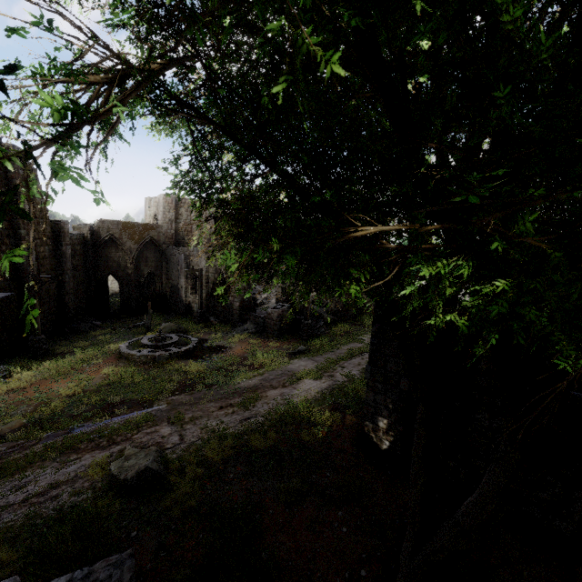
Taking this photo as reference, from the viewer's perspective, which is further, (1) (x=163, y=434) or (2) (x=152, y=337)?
(2) (x=152, y=337)

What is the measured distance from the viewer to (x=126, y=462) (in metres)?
8.01

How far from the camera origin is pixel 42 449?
28.2 ft

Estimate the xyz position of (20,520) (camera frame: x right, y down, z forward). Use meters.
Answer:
(-6.01, 5.10, 6.46)

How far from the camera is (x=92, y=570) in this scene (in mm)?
4820

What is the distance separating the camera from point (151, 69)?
1.64 meters

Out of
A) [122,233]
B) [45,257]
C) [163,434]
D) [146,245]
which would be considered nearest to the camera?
[163,434]

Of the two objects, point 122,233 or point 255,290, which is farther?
point 255,290

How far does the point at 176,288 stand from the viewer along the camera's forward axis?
107 feet

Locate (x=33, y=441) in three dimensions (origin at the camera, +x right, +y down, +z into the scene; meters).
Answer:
(-7.99, 4.67, 9.02)

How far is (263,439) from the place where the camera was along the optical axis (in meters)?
9.45

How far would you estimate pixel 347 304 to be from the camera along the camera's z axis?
84.4 inches

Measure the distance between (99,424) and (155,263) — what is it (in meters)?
26.3

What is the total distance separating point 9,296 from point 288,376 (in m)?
11.3

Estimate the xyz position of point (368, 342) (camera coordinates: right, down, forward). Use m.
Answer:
(5.20, 3.44, 19.47)

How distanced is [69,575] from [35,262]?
68.5ft

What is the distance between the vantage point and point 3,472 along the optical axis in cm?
777

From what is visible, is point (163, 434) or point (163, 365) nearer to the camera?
point (163, 434)

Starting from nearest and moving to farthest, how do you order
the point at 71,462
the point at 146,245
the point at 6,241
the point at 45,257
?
the point at 71,462 → the point at 6,241 → the point at 45,257 → the point at 146,245

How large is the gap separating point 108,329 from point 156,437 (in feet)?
54.9

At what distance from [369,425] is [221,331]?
14.9 metres

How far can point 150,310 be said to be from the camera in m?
21.6

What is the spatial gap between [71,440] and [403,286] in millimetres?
10845
